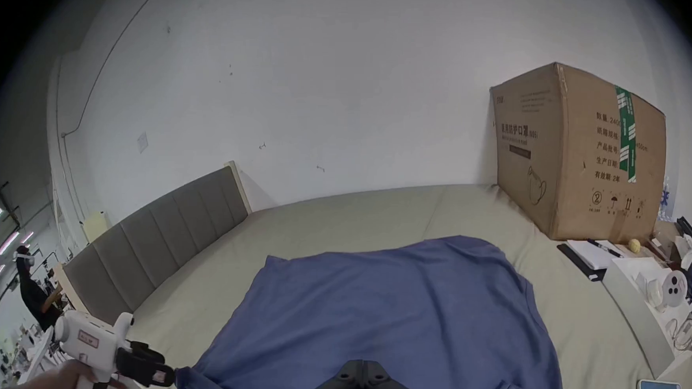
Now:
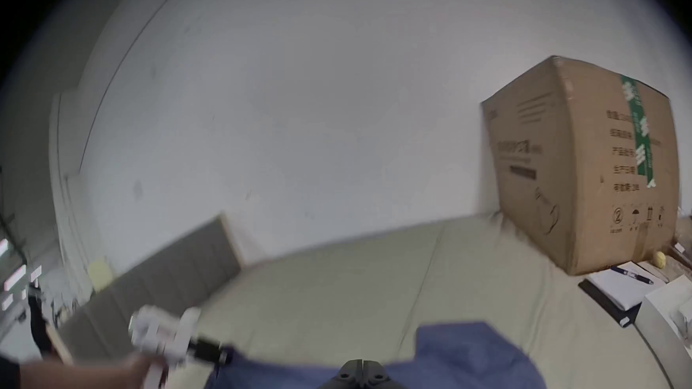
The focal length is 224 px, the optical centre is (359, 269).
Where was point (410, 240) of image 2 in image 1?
[414, 197]
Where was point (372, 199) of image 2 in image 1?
[382, 158]
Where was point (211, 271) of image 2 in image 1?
[220, 216]
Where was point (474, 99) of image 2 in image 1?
[482, 85]
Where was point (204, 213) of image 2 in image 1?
[214, 161]
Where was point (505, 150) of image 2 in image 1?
[507, 131]
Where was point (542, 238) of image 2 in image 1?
[530, 208]
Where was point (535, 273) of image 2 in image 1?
[520, 232]
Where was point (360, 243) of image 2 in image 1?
[367, 197]
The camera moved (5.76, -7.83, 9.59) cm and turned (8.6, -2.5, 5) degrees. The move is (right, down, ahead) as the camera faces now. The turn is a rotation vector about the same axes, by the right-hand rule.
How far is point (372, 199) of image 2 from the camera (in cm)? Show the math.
Match in image 1: (382, 158)
Lens distortion: too large to triangulate
Estimated depth ≈ 102.6 cm
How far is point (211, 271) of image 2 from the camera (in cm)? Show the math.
Match in image 1: (220, 216)
Lens distortion: too large to triangulate
Estimated depth ≈ 108.7 cm
